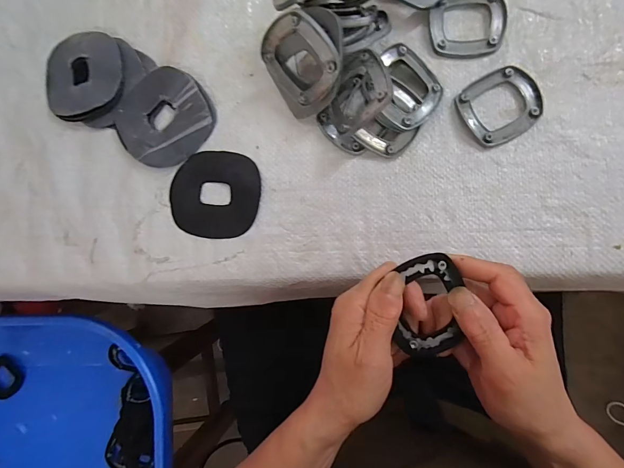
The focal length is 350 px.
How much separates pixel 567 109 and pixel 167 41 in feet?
1.17

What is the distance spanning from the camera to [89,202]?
0.33m

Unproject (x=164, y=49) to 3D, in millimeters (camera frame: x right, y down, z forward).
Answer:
(-136, -172, 335)

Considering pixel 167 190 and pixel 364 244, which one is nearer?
pixel 364 244

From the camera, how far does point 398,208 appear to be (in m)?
0.29

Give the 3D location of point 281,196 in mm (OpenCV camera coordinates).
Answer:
(-25, -33, 305)

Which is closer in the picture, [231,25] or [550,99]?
[550,99]

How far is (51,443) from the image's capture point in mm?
617

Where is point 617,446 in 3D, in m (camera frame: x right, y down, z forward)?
(0.782, 0.542, 0.852)

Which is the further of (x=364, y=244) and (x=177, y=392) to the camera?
(x=177, y=392)

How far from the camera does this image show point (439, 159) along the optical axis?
28.5 cm

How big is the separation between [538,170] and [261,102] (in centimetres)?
24.1

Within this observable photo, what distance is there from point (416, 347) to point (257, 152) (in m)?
0.21

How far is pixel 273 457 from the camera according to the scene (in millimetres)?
242

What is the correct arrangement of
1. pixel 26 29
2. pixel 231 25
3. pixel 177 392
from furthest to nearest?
pixel 177 392 → pixel 26 29 → pixel 231 25

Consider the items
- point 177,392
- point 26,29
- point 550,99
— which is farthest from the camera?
point 177,392

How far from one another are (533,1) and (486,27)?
0.04m

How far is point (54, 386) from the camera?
61.2 centimetres

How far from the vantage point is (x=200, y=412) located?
103.3 centimetres

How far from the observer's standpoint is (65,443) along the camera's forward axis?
617 mm

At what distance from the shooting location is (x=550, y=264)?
0.27 meters

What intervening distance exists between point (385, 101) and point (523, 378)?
0.20m

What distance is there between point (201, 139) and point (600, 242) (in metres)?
0.34
